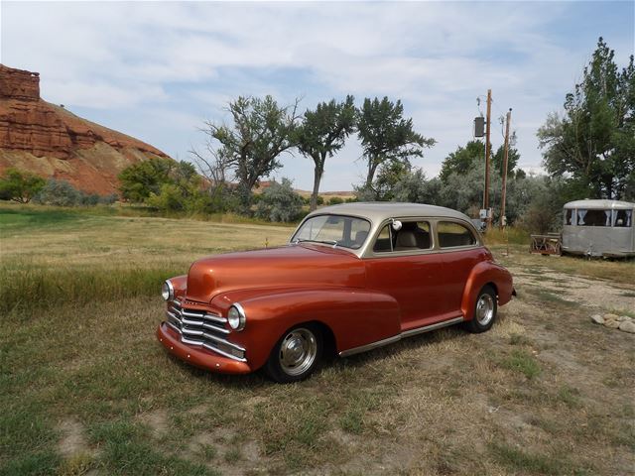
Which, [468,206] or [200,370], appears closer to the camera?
[200,370]

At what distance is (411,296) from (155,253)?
9.88m

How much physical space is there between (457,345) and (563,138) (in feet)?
77.1

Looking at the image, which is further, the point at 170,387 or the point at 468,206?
the point at 468,206

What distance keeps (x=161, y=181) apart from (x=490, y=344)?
168 feet

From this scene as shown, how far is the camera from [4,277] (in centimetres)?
624

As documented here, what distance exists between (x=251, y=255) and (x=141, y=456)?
6.68 ft

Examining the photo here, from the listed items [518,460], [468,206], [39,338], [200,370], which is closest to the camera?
[518,460]

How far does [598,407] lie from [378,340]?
193cm

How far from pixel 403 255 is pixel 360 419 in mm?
1989

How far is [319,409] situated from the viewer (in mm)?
3398

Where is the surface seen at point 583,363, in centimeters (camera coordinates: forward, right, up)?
(472, 291, -137)

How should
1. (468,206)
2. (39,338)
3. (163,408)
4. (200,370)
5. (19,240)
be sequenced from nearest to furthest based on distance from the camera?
(163,408) → (200,370) → (39,338) → (19,240) → (468,206)

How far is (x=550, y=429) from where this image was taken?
3.22 meters

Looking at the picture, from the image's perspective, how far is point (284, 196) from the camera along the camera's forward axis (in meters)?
42.0

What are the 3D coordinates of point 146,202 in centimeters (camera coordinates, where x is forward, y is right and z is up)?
(4641, -1841, 379)

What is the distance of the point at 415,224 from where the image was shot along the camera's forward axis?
5039 millimetres

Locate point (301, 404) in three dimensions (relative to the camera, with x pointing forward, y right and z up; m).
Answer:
(3.48, -0.13, -1.34)

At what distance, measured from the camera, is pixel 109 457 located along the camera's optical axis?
8.89 ft

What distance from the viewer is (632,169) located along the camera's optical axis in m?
21.1

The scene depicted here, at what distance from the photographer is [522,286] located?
945 centimetres

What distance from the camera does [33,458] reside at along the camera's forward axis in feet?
8.68

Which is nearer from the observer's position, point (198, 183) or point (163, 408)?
point (163, 408)
